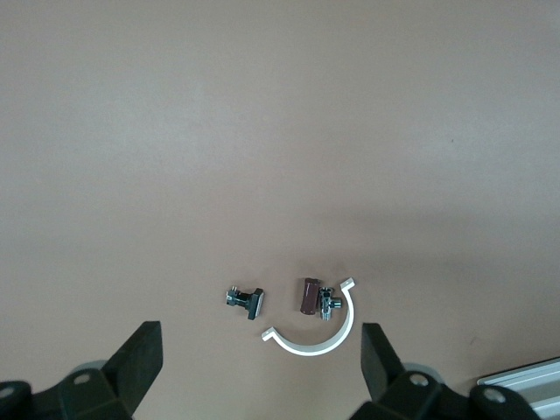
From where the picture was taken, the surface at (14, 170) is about 604mm away.
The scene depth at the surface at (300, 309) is 621mm.
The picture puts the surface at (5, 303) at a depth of 637mm.
